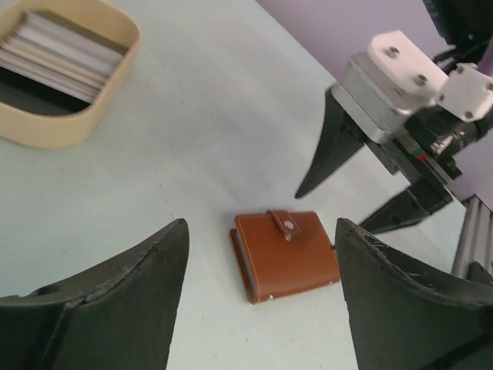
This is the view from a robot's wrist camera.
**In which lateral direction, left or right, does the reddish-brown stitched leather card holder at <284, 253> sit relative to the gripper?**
right

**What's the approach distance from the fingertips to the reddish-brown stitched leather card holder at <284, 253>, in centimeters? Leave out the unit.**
6.6

